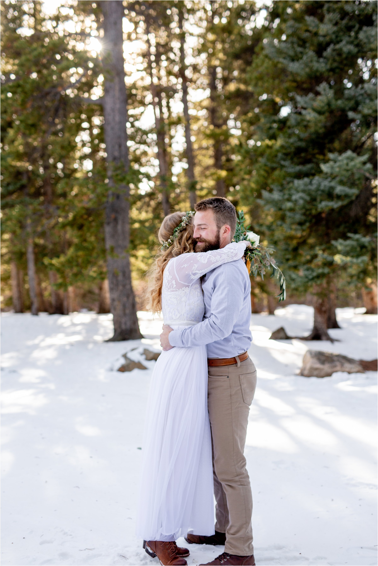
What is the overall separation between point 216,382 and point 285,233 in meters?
8.21

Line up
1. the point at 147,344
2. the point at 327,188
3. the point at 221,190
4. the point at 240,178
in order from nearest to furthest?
1. the point at 327,188
2. the point at 147,344
3. the point at 240,178
4. the point at 221,190

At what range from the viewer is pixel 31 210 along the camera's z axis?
11.6 meters

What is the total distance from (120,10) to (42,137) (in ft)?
14.1

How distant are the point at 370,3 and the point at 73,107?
745cm

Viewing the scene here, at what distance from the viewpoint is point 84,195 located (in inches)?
452

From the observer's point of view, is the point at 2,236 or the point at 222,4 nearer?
the point at 222,4

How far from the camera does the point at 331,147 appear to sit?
32.2 ft

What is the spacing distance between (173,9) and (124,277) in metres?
9.53

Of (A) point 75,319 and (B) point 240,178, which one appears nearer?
(B) point 240,178

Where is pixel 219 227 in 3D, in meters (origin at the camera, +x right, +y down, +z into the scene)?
(0.19, -0.35, 2.58)

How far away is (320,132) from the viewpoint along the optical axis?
31.4 ft

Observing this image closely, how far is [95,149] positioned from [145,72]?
11.4 feet

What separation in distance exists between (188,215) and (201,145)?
51.2 feet

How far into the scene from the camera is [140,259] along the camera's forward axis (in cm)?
1783

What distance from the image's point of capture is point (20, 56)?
38.4 ft

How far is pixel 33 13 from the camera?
13188 millimetres

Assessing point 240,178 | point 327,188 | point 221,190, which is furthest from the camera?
point 221,190

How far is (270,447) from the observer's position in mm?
4562

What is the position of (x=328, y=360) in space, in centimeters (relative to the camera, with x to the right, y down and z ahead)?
(278, 155, 810)

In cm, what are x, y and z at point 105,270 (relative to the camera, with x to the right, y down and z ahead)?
(-309, -47, 1505)

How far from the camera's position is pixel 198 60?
15.6 meters

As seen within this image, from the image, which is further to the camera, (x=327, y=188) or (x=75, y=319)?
(x=75, y=319)
